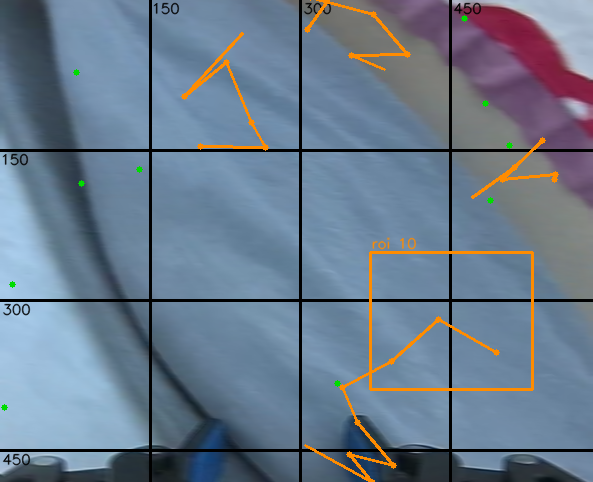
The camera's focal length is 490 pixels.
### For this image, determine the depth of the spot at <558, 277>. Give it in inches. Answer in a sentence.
It's roughly 15.6 inches from the lens.

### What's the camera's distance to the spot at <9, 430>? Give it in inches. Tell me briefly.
5.4 inches.

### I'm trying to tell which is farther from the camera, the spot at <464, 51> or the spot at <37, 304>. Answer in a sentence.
The spot at <464, 51> lies farther out.

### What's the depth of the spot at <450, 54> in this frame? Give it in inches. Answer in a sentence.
The camera is 16.6 inches from the spot at <450, 54>.

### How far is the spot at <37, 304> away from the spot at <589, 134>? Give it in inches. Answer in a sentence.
It's about 15.8 inches.

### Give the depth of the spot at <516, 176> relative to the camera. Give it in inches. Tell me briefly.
About 16.1 inches.

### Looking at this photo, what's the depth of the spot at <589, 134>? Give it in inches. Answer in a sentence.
The depth is 13.9 inches.

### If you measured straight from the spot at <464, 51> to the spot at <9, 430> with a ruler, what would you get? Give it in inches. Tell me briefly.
Roughly 17.3 inches in a straight line.

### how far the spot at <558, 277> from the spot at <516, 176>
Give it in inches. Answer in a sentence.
The distance is about 3.8 inches.

